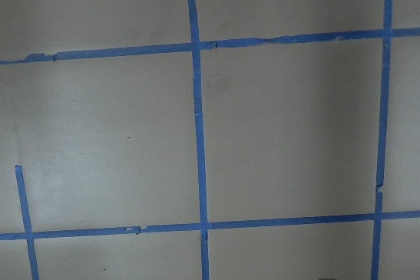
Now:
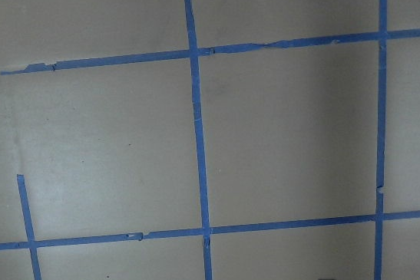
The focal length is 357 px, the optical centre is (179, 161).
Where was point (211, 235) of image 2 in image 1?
[209, 231]
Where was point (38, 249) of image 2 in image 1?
[35, 241]
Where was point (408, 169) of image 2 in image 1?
[408, 168]
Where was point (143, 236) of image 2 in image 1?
[140, 230]
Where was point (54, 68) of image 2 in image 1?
[54, 59]
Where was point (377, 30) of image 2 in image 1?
[381, 27]
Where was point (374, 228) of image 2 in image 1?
[372, 228]
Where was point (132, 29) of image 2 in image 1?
[134, 21]
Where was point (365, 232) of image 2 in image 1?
[363, 231]
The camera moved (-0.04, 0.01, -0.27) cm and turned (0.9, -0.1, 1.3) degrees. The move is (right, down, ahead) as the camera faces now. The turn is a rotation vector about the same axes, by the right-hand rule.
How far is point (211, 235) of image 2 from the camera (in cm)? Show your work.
In image 1: (209, 231)
Lens distortion: small
Without the rotation = (209, 231) rotated by (-0.9, 0.1, -1.3) degrees = (211, 236)
Shift in y = 236 - 235 = 1 px, too small to triangulate
Estimated depth ~ 49.9 cm
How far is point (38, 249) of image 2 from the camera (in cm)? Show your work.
In image 1: (35, 241)
Lens distortion: small
Without the rotation = (35, 241) rotated by (-0.9, 0.1, -1.3) degrees = (37, 250)
Shift in x = 37 - 38 = -1 px, too small to triangulate
Estimated depth ~ 50.6 cm
